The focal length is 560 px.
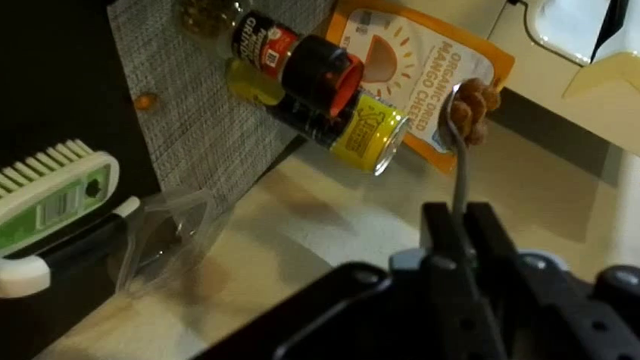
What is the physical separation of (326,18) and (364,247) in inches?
10.06

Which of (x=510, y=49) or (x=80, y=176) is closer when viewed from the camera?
(x=80, y=176)

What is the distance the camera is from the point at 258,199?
64.4cm

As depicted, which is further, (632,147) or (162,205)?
(632,147)

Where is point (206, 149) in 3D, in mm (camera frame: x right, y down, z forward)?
(-100, -27, 499)

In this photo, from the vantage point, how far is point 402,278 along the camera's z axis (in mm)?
129

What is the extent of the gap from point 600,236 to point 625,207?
113mm

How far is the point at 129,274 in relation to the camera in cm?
42.9

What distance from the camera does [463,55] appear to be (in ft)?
1.735

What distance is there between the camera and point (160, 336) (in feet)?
1.595

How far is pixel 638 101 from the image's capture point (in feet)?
2.154

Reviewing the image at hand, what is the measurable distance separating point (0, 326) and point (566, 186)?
0.746 m

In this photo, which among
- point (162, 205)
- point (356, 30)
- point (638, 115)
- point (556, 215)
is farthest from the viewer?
point (556, 215)

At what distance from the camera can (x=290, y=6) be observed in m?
0.487

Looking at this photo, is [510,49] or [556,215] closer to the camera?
[510,49]

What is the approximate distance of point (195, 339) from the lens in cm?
49.2

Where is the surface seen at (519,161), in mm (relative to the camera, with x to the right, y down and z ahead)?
(311, -28, 850)

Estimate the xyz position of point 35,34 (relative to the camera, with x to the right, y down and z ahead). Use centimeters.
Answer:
(-13.6, -7.0, 27.7)

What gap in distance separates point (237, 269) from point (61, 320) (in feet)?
0.544

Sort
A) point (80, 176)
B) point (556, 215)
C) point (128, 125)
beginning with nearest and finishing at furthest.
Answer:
point (80, 176) → point (128, 125) → point (556, 215)

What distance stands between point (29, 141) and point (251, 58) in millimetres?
131

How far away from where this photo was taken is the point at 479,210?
157 millimetres

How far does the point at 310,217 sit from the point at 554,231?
1.147 ft
